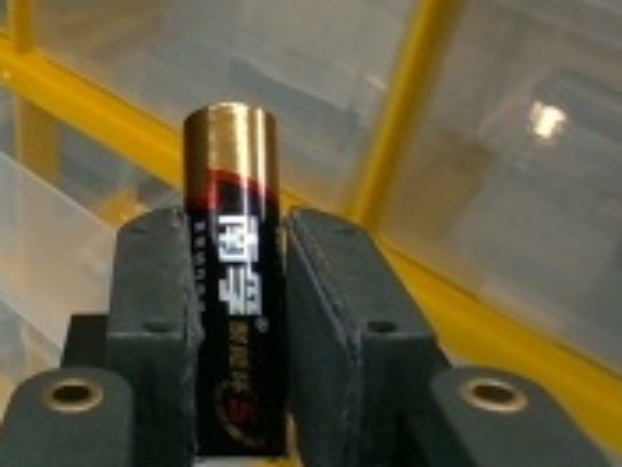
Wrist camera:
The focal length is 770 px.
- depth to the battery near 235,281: 10.2 centimetres
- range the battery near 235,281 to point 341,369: 2.9 centimetres
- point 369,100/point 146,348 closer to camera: point 146,348
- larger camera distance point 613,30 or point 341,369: point 613,30
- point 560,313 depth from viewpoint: 17.4 centimetres
